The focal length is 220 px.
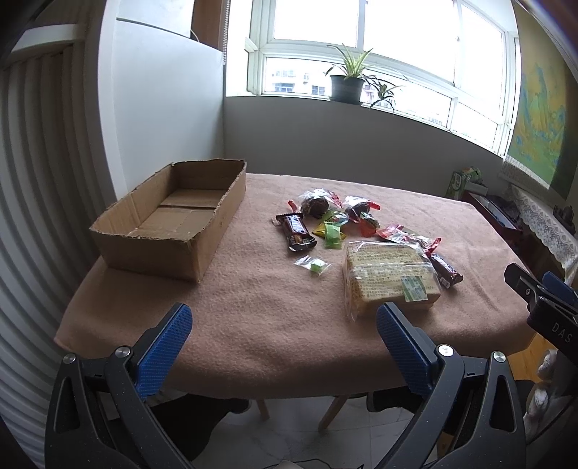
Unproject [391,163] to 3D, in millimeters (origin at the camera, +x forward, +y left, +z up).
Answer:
(853, -464, 335)

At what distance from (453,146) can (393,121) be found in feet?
1.143

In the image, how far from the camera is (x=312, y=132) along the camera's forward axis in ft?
2.652

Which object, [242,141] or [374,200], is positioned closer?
[374,200]

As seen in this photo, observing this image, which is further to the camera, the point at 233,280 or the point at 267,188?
the point at 267,188

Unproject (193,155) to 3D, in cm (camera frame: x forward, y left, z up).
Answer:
(59.3, 27.4, 25.2)

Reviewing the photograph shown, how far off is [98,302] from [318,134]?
2.865ft

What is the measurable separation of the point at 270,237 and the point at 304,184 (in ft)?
0.679

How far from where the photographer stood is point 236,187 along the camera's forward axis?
1.037 feet

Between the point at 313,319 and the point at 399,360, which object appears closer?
the point at 399,360

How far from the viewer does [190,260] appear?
0.204 metres

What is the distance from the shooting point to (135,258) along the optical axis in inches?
8.18

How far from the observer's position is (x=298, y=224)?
0.304 m

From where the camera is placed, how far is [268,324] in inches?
7.75

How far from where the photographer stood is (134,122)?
298 millimetres

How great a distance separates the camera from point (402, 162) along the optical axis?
84.5 centimetres

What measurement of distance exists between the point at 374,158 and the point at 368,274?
797 millimetres

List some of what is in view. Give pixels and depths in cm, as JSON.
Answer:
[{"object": "cardboard box", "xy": [173, 220], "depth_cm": 32.5}, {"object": "smaller sweets", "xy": [332, 217], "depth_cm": 33.7}]
